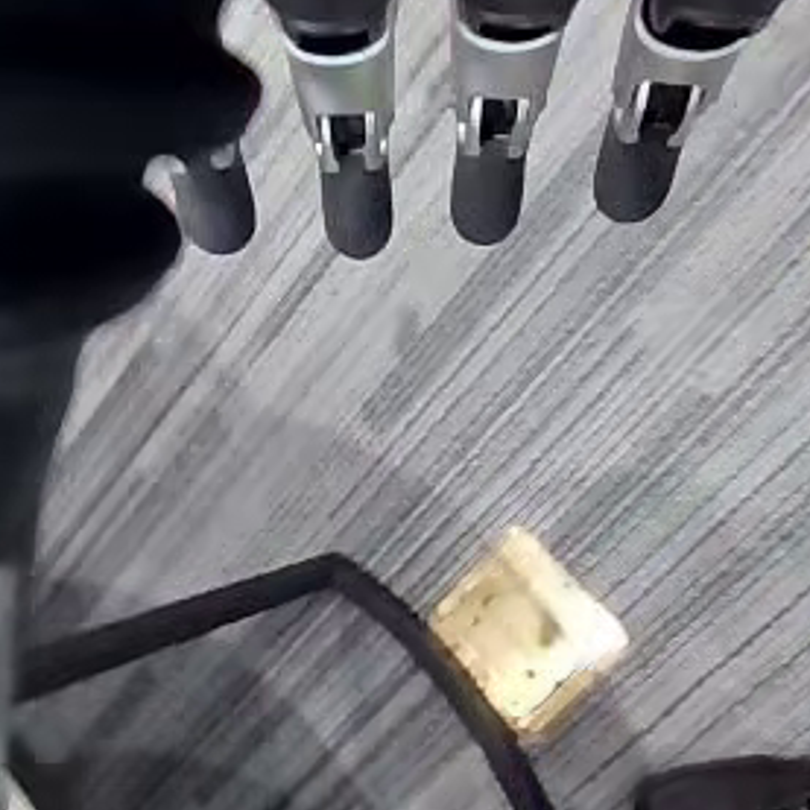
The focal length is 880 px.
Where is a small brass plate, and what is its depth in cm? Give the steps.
Position in the image: (530, 633)
Endpoints: (464, 574), (586, 696)
Span in pixels = √((586 - 464)² + (696 - 574)²) = 173 px
Actual span ≈ 10.7 cm
Depth = focal length × actual span / span in pixels = 880 × 10.7 / 173 = 54.4 cm
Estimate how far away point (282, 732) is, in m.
0.651
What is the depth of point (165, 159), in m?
0.068
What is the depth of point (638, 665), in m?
0.550
